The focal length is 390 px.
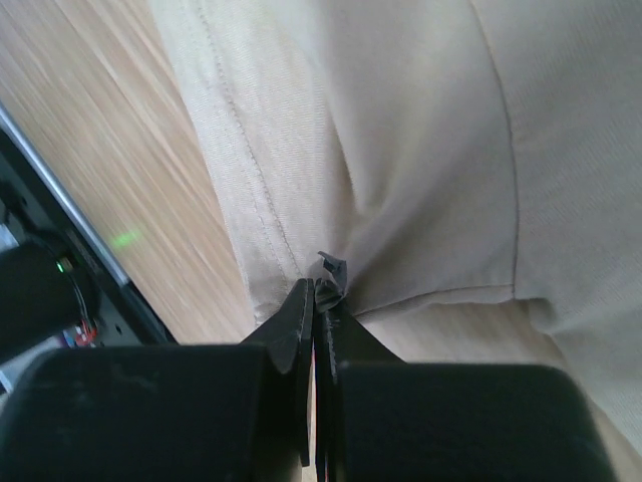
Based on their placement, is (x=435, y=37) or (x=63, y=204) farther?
(x=63, y=204)

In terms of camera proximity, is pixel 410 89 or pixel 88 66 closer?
pixel 410 89

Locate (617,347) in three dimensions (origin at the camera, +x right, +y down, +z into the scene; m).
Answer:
(0.075, 0.027, 0.098)

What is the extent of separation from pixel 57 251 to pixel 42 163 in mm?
54

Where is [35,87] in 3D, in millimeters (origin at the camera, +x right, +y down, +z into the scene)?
(-151, -80, 205)

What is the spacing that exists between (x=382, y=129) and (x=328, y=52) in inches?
1.00

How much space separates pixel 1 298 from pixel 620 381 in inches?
10.86

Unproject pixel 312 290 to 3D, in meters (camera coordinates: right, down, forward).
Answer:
(-0.003, 0.016, 0.130)

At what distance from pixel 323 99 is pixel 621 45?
2.78 inches

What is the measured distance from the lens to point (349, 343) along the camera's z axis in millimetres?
86

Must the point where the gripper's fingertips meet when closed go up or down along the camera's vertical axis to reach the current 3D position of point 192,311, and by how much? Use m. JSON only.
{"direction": "down", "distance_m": 0.020}

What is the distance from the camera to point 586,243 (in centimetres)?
9.2

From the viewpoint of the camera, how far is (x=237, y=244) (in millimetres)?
160

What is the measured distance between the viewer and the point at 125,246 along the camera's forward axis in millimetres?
222

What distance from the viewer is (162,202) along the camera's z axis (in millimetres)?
185

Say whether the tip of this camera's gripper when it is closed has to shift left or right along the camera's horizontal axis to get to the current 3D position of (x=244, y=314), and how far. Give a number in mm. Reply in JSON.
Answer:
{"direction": "left", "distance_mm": 34}

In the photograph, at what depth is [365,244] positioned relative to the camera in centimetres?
12.7

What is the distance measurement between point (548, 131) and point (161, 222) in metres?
0.168

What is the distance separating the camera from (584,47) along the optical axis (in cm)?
7.7

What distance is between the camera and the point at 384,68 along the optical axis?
0.101 meters

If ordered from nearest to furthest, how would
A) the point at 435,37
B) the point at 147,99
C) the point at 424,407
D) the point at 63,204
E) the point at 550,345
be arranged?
the point at 424,407
the point at 435,37
the point at 550,345
the point at 147,99
the point at 63,204

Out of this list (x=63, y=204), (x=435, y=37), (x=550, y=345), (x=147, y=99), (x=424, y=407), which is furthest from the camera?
(x=63, y=204)

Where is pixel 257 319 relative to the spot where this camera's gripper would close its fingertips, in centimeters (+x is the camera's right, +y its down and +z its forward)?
(-2.6, 1.7, 2.6)

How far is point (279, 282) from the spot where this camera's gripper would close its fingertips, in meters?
0.016

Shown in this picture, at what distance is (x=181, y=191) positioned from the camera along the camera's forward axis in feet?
0.570

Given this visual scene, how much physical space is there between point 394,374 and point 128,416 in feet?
0.072

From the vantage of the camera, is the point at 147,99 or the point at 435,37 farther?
the point at 147,99
